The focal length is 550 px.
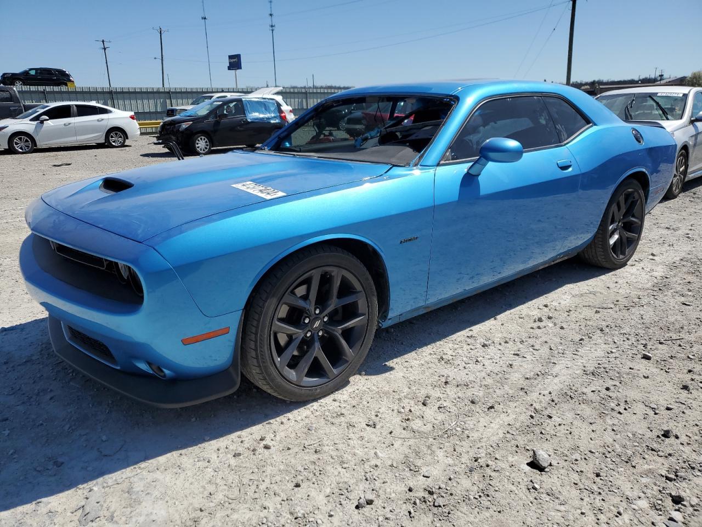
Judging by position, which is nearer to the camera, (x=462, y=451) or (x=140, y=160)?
(x=462, y=451)

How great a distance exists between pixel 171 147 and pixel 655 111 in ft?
22.8

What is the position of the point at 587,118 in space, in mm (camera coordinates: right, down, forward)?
(1829, -1121, 4219)

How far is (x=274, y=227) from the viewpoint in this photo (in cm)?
242

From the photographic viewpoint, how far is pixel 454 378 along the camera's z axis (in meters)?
3.03

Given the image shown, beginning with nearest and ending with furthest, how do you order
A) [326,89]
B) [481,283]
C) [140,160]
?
[481,283]
[140,160]
[326,89]

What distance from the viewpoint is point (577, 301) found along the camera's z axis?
4.11 metres

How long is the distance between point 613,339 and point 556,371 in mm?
642

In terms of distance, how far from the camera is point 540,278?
463 centimetres

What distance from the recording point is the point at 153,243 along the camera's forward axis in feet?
7.19

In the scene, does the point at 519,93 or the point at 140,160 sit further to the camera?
the point at 140,160

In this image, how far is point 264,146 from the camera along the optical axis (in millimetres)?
4141

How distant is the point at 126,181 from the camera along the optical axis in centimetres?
297

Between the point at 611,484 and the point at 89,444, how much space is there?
2241mm

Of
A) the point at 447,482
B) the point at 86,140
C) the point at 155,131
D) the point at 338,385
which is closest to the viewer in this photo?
the point at 447,482

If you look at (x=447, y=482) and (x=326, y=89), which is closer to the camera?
(x=447, y=482)

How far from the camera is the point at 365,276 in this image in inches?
110

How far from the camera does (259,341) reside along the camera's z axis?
246 cm

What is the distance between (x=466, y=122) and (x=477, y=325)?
1.35 meters

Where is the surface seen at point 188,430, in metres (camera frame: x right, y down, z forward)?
(-0.77, 0.79, 2.58)

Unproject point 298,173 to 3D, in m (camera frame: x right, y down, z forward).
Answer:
(-0.29, -0.50, 3.04)

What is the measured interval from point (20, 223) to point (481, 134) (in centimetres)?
560

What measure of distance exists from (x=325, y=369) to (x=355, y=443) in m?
0.44
